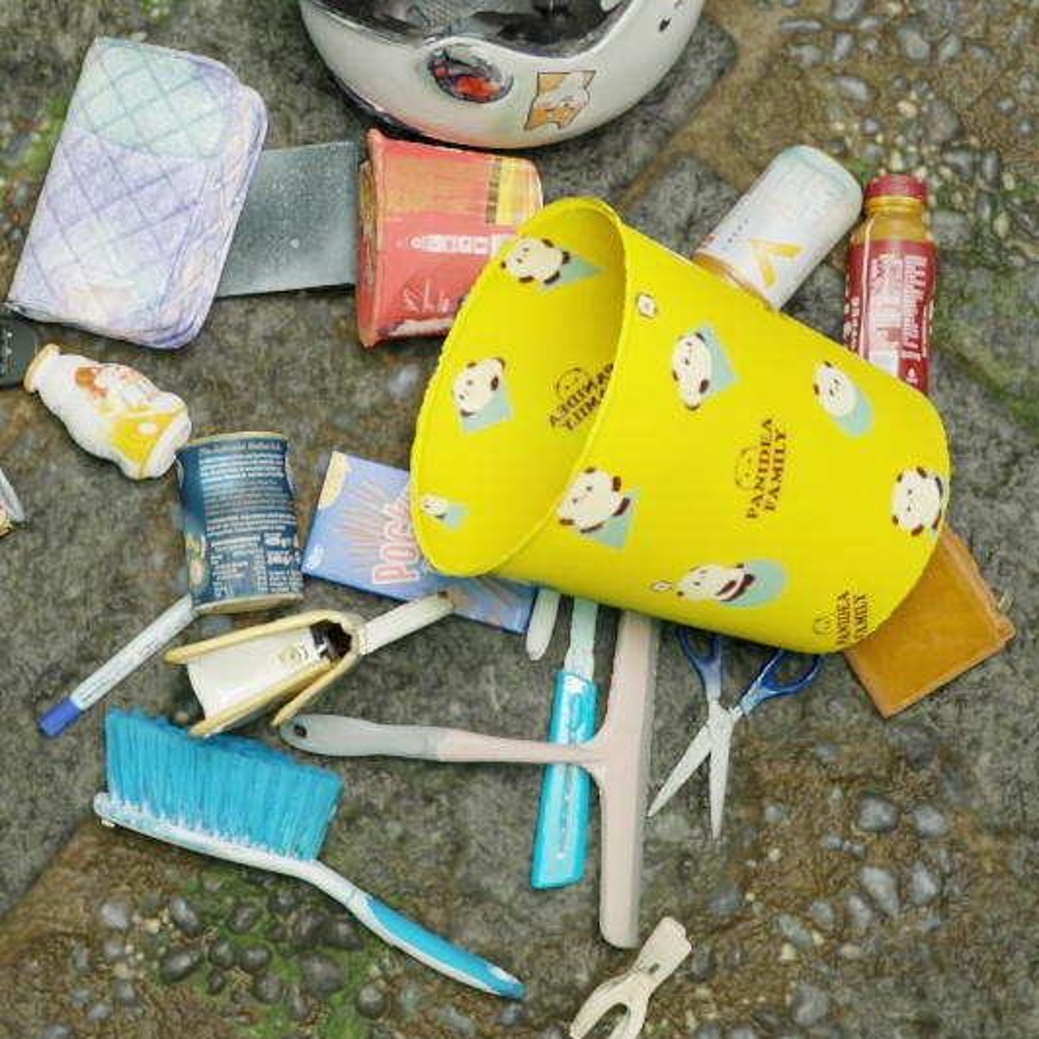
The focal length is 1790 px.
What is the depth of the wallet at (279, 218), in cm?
120.1
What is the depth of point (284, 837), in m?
1.15
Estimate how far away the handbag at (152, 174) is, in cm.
118.9
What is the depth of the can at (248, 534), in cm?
117.5
